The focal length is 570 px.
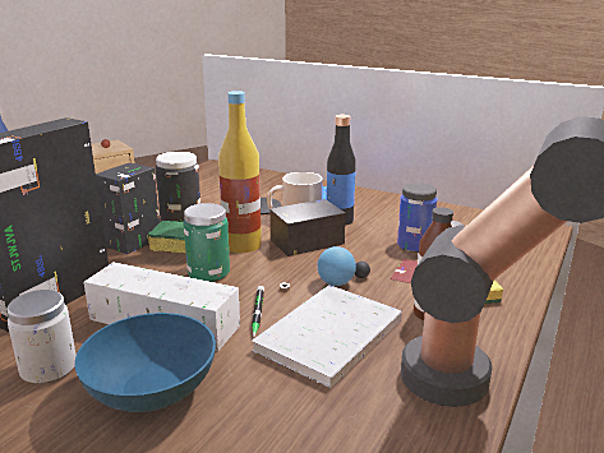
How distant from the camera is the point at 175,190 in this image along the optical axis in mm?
1180

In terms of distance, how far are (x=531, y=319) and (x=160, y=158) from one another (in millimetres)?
767

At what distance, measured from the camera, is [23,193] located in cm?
82.1

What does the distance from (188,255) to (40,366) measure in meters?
0.317

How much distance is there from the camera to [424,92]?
4.218 ft

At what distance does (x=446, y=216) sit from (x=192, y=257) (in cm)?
43.1

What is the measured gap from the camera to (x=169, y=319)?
2.626ft

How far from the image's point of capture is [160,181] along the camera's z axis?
1.184 metres

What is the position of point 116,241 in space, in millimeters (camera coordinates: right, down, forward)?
(-357, 29, 1101)

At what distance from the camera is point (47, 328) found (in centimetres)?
72.2

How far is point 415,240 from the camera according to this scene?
3.592 ft

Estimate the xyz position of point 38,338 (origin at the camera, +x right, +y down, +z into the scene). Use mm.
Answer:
(-331, 141, 721)

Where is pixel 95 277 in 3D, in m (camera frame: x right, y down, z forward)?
(-0.317, 0.078, 0.876)

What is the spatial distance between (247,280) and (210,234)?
4.37 inches

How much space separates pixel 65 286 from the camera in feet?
3.026

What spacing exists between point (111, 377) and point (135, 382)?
32mm

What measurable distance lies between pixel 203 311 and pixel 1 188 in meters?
0.328

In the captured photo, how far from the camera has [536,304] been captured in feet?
3.081
